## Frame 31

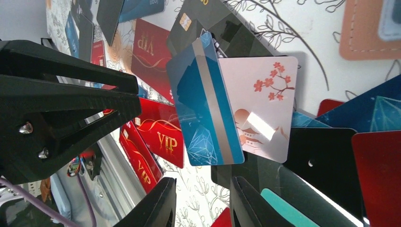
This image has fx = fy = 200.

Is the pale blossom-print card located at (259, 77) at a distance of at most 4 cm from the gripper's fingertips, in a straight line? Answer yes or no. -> No.
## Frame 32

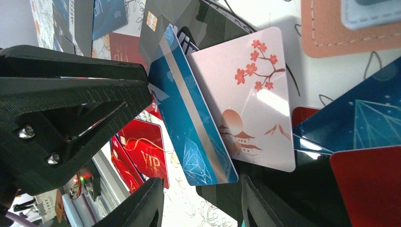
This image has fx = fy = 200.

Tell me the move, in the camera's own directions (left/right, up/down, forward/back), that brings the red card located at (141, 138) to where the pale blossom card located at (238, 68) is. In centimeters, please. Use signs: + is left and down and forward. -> [-6.8, -4.0, -9.2]
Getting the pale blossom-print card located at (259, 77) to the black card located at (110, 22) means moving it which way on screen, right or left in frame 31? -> left
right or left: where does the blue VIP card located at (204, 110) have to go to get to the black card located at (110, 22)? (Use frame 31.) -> left
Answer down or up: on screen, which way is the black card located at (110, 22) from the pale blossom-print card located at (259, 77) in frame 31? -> up
